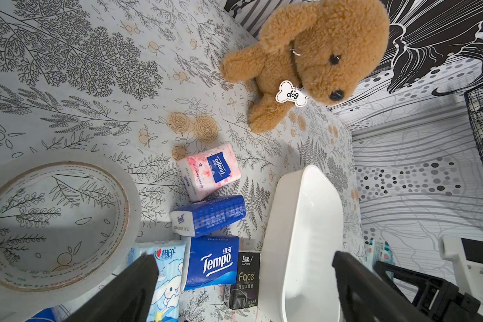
Should the camera pan left to bring the translucent tape roll to the centre of the shot?
Answer:
yes
From the camera's perspective, is 'to the left of the pink packet seen at (210, 170)' a wrong description of where the translucent tape roll is?
Answer:
no
Considering only the black packet seen at (240, 292) and the translucent tape roll, is the translucent tape roll in the background or the foreground?
Answer:
the foreground
